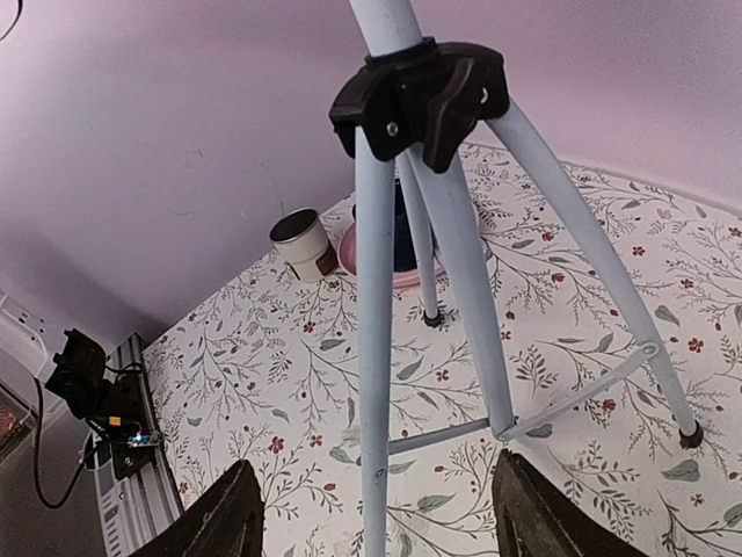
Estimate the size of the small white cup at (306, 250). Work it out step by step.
Physical span: about 10.5 cm
Edge pixels: (288, 214), (320, 279)
Apparent span = sqrt((320 - 288)^2 + (279 - 214)^2) = 72 px
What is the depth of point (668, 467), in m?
0.222
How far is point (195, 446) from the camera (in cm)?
40.6
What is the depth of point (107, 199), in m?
0.549
